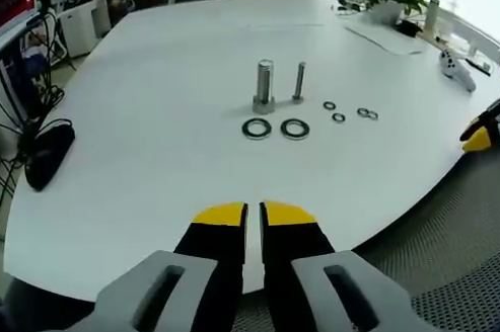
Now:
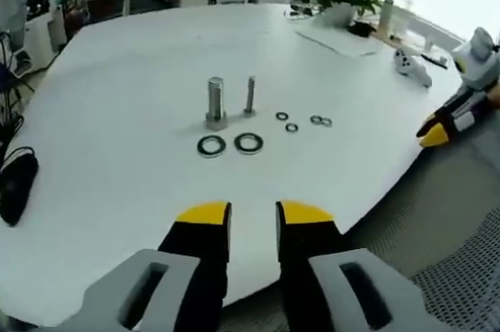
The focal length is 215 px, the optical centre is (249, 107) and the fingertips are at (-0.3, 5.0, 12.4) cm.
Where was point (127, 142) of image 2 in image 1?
[169, 120]
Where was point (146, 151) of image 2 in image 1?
[189, 130]
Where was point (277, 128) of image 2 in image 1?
[324, 116]
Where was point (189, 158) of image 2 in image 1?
[233, 139]
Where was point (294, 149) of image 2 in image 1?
[340, 139]
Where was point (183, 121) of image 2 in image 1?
[228, 105]
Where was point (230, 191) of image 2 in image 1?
[273, 178]
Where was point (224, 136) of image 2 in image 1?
[270, 120]
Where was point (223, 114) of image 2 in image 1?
[271, 99]
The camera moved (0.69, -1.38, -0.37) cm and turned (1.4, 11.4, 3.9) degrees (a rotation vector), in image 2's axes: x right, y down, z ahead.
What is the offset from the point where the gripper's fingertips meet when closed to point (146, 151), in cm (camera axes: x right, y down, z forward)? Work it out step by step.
Same point in image 1: (189, 130)
Lens distortion: too large to triangulate
Estimated depth ≈ 24.7 cm
Right of the camera ≈ -13.1 cm
Down from the camera ≈ 5.6 cm
From the fingertips = (right, down, depth) − fingertips = (-13.1, 5.6, 24.7) − (-0.3, 5.0, 12.4) = (-12.8, 0.6, 12.3) cm
Would the fingertips close on that exact spot? no
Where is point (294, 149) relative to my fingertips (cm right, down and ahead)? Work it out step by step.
Same point in image 1: (340, 139)
Lens distortion: small
With the camera's turn undone = (340, 139) rotated by (-1.4, -11.4, -3.9) degrees = (295, 138)
Disparity in y = 138 − 149 = -11 px
Pixels from centre = 138 − 107 = 31 px
Depth = (focal length × move down − pixels from centre × move ahead) / disparity = (215 × (-1.38) − 31 × (-0.37)) / (-11) = (-296.7 − (-11.47)) / (-11) = -285.23 / (-11) = 25.9 cm
Right of the camera ≈ 5.6 cm
Down from the camera ≈ 5.2 cm
From the fingertips = (right, down, depth) − fingertips = (5.6, 5.2, 25.9) − (-0.3, 5.0, 12.4) = (5.9, 0.2, 13.5) cm
Would the fingertips close on that exact spot? no
